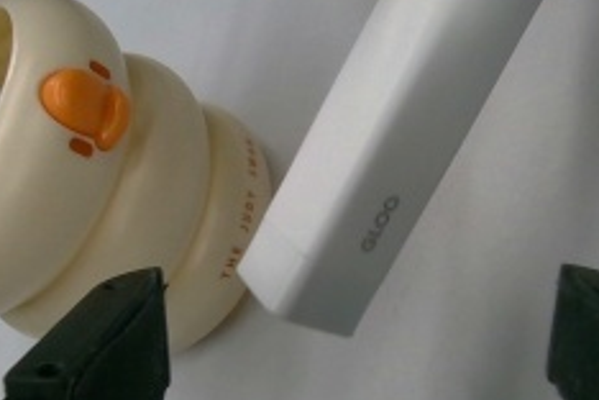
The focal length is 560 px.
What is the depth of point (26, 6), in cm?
14.9
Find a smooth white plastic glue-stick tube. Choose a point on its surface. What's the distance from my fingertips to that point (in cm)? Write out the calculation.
Where the fingertips would meet: pixel (350, 306), depth ≈ 11.4 cm
Smooth white plastic glue-stick tube: pixel (454, 8), depth ≈ 8.3 cm
Forward = object depth − fingertip depth = 8.3 − 11.4 = -3.1 cm
Right of the fingertips ≈ 1.3 cm
Down from the fingertips ≈ -4.6 cm
Total distance = √(forward² + right² + down²) = √((-3.1)² + 1.3² + (-4.6)²) = 5.7 cm
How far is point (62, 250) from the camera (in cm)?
14.6
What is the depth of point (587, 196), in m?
0.146
